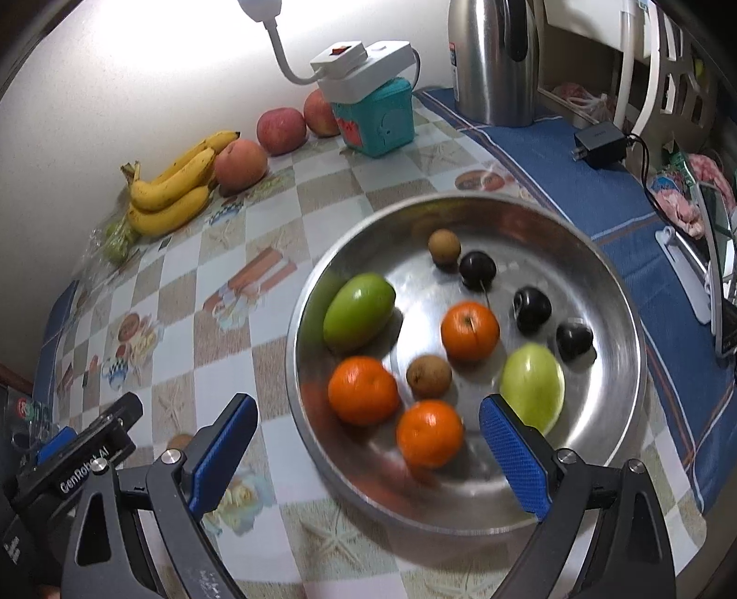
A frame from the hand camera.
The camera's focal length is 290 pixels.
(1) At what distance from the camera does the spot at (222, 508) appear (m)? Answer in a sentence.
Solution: Along the camera's viewing axis, the spot at (222, 508) is 0.147 metres out.
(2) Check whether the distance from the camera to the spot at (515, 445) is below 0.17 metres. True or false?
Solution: True
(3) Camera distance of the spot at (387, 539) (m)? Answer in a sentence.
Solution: The spot at (387, 539) is at a depth of 0.125 metres.
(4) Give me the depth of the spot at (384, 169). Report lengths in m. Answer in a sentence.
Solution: Looking through the camera, the spot at (384, 169) is about 0.290 metres away.
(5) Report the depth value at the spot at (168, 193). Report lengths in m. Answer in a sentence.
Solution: The spot at (168, 193) is at a depth of 0.304 metres.
